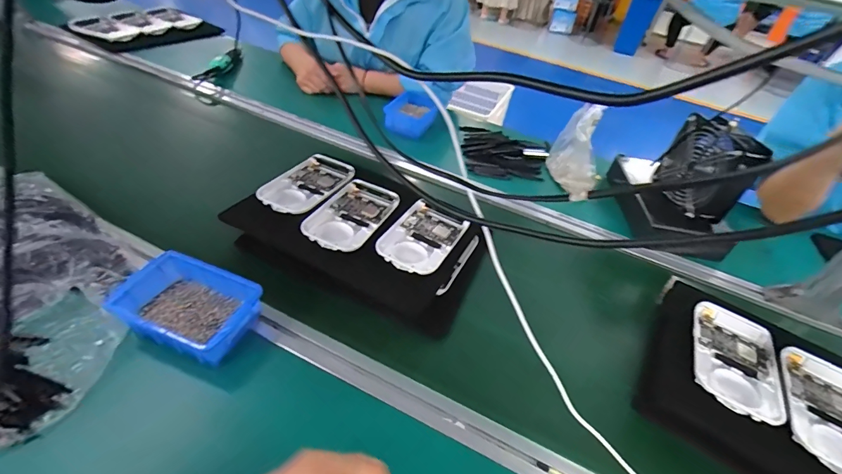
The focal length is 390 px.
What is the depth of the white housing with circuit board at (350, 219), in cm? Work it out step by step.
Opposite edges: (321, 247), (381, 187)
Physical size ≈ 13.2 cm
Size in the image = √((381 − 321)² + (247 − 187)²) = 85 px
Distance from the camera = focal length × physical size / size in the image = 390 × 13.2 / 85 = 60.6 cm
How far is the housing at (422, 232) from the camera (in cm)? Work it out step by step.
Opposite edges: (375, 248), (469, 223)
Physical size ≈ 14.9 cm
Size in the image = √((469 − 375)² + (248 − 223)²) = 97 px
Distance from the camera = focal length × physical size / size in the image = 390 × 14.9 / 97 = 59.9 cm
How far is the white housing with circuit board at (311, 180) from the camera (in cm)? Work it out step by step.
Opposite edges: (272, 209), (347, 164)
Physical size ≈ 14.7 cm
Size in the image = √((347 − 272)² + (209 − 164)²) = 87 px
Distance from the camera = focal length × physical size / size in the image = 390 × 14.7 / 87 = 65.9 cm
